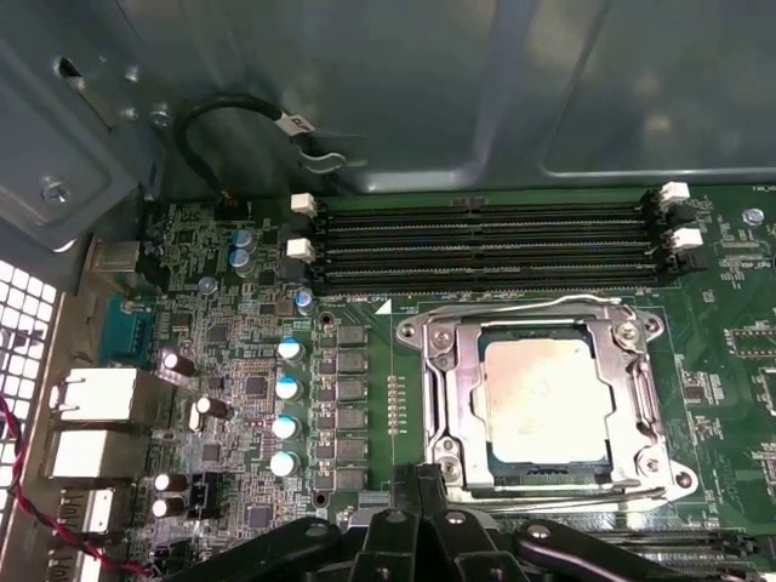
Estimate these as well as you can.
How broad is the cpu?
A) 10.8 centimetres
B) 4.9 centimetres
B
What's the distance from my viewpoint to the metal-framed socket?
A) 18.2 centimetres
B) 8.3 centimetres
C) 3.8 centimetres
A
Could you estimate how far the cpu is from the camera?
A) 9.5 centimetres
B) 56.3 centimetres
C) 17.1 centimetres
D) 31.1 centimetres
C
